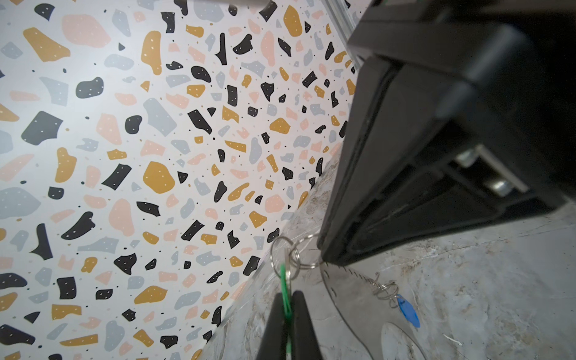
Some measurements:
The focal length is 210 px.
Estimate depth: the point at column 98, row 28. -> 38.1 centimetres
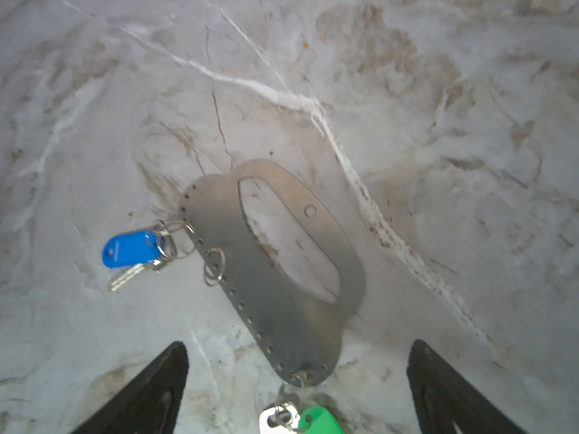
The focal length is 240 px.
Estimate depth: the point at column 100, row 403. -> 15.9 centimetres
